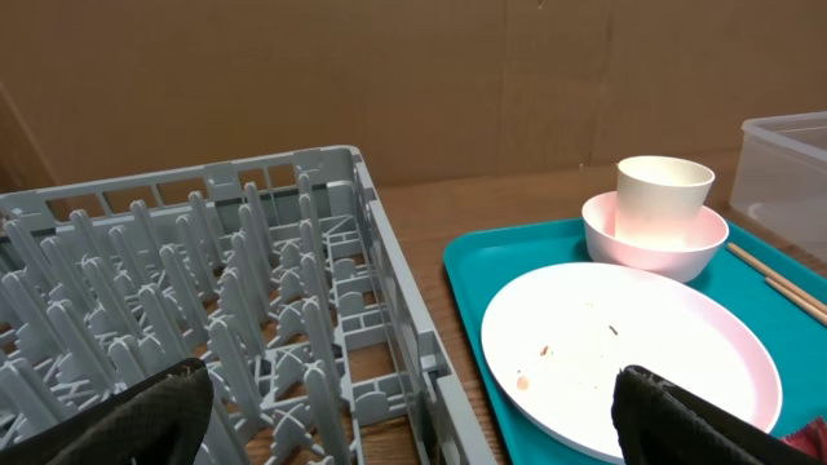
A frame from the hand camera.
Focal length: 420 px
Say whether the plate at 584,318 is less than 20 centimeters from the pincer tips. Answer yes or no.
No

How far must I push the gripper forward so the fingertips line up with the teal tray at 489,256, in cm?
30.7 centimeters in the pointing direction.

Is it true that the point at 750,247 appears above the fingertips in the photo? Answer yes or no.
Yes.

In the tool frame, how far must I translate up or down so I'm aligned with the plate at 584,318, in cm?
The gripper should go 13.5 centimeters down.

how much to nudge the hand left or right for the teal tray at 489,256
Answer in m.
My estimate is 0.076 meters right.

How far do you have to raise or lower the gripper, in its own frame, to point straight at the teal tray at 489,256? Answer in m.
Move 0.139 meters down.

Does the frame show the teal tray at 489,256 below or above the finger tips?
The teal tray at 489,256 appears above the finger tips in the frame.

